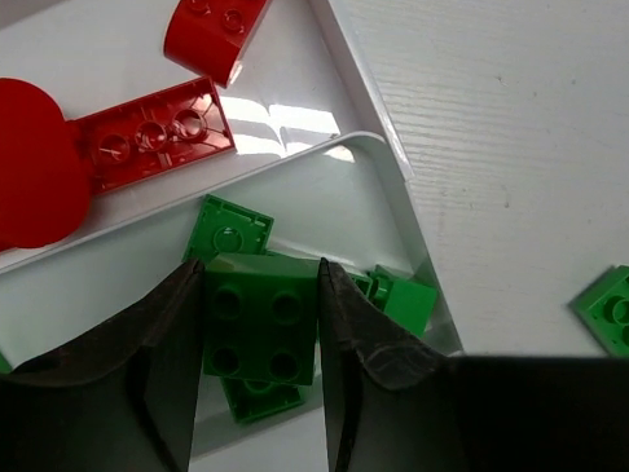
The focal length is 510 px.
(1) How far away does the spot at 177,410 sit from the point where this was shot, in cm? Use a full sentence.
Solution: The depth of the spot at 177,410 is 10.5 centimetres.
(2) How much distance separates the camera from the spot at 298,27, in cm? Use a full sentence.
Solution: Seen from the camera, the spot at 298,27 lies at a depth of 22.8 centimetres.
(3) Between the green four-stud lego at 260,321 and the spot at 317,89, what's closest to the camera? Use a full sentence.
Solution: Weighing the green four-stud lego at 260,321 against the spot at 317,89 for camera distance, the nearer is the green four-stud lego at 260,321.
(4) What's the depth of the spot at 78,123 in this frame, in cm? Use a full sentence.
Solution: The scene depth at the spot at 78,123 is 19.7 centimetres.
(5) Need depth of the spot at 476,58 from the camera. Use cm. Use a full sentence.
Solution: Looking through the camera, the spot at 476,58 is about 24.2 centimetres away.
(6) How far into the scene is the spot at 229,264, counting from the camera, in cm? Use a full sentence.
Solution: The range from the camera to the spot at 229,264 is 14.1 centimetres.
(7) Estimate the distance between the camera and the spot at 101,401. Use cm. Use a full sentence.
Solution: From the look of it, the spot at 101,401 is 6.1 centimetres from the camera.
